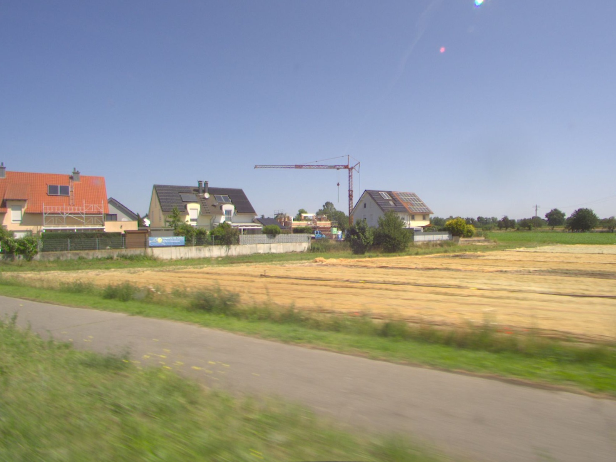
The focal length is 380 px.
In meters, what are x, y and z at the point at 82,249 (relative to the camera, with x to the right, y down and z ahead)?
(-24.21, 1.97, 42.28)

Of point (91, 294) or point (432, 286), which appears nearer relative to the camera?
point (91, 294)

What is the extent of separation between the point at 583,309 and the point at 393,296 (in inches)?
241

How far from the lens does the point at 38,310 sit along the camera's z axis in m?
10.7

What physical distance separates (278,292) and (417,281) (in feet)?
26.4

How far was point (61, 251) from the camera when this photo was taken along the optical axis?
4083 centimetres

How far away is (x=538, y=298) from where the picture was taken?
1345 centimetres

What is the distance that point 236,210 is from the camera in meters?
62.8

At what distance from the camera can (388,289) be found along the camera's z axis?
53.6 ft

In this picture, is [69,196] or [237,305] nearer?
[237,305]

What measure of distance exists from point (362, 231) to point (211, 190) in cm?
2776

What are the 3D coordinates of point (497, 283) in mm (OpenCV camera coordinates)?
(9649, 2584, 18627)

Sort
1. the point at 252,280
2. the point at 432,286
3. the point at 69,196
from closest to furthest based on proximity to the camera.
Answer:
the point at 432,286 < the point at 252,280 < the point at 69,196

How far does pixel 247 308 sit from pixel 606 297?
44.5 feet

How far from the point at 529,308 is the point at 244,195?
59188 millimetres

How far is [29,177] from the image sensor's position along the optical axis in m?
51.5

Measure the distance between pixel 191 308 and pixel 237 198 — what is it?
56.3 m

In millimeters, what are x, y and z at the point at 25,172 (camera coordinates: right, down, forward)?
(-36815, -7340, 51842)

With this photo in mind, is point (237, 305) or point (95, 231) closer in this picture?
point (237, 305)

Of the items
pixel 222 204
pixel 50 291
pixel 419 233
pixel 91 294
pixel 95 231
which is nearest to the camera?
pixel 91 294

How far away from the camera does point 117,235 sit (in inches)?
1726

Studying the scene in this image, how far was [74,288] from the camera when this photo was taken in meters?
14.2

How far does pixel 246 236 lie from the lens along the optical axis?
168ft
